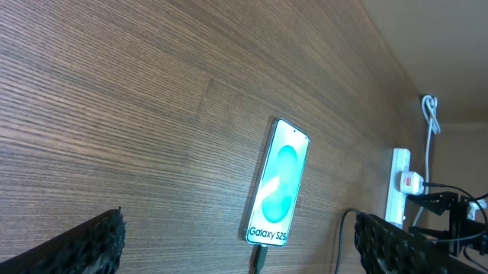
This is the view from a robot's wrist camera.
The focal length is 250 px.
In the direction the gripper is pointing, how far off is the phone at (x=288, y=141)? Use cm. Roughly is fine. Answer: About 20 cm, forward only.
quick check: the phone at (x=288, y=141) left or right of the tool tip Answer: Right!
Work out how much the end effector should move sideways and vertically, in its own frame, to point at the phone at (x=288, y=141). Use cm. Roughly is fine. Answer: Move the gripper 5 cm to the right and 7 cm down.
